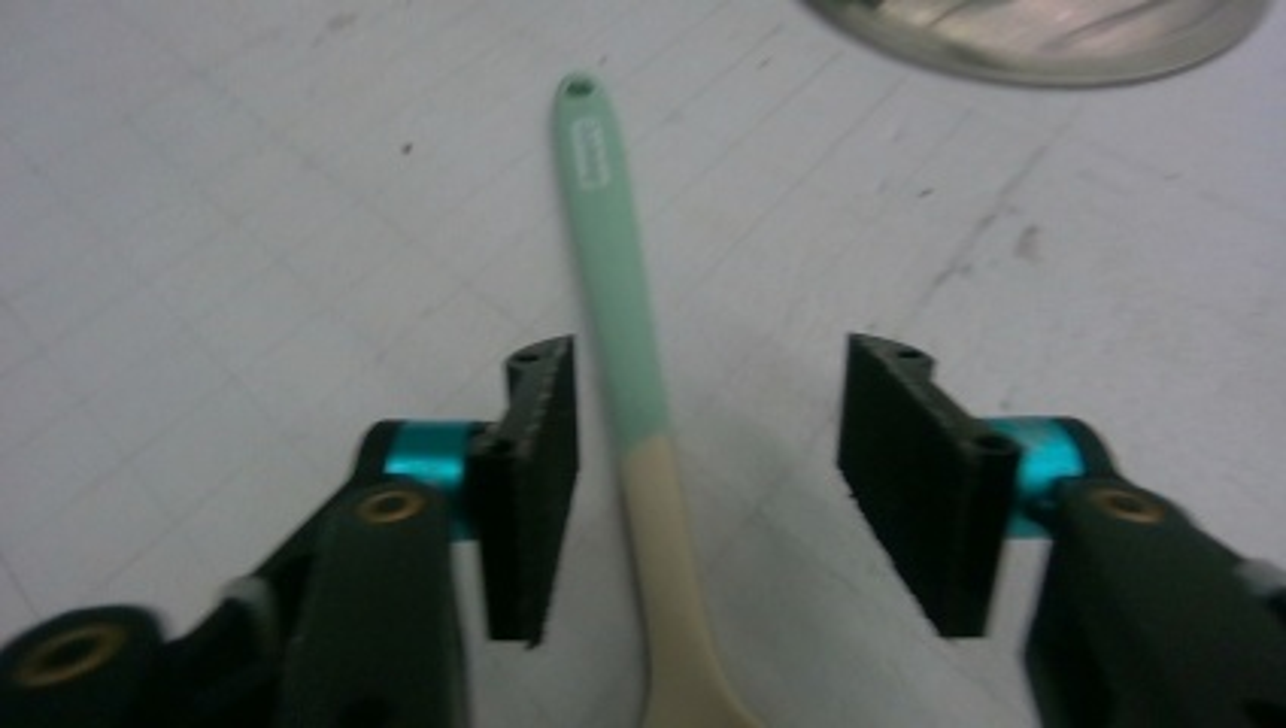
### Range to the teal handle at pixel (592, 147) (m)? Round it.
That's 0.16 m.

